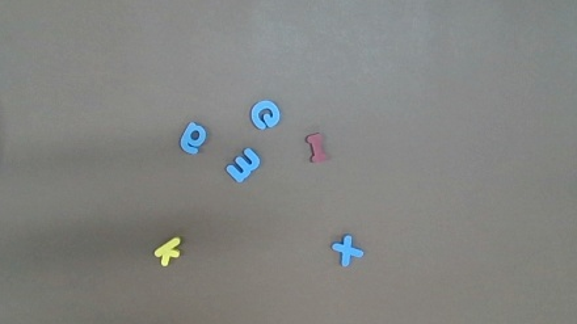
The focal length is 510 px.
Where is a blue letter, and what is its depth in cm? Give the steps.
Pixel: (245, 167)
Edges: (232, 177), (255, 153)
Apparent span = √((255 - 232)² + (177 - 153)²) = 33 px
Real span ≈ 3.7 cm
Distance from the camera = focal length × real span / apparent span = 510 × 3.7 / 33 = 57.2 cm
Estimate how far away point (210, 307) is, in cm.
60.5
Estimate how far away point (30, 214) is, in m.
0.582
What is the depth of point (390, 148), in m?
0.585
